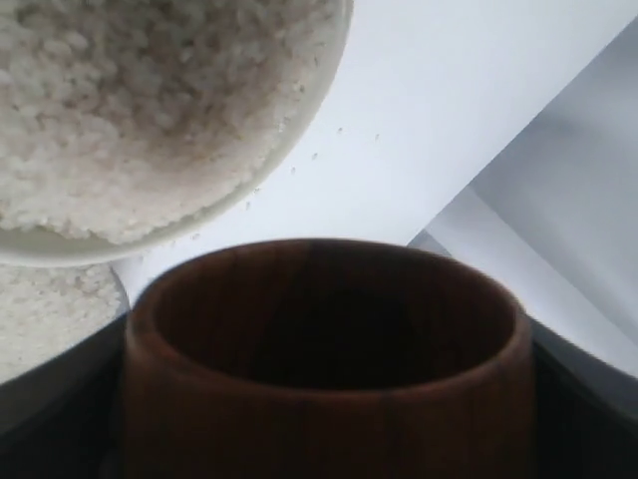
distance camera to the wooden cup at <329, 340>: 13 centimetres.
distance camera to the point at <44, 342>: 19 centimetres.
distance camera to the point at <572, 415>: 8 centimetres.
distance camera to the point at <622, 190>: 53 centimetres.
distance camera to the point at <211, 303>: 12 centimetres.
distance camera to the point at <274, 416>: 6 centimetres.
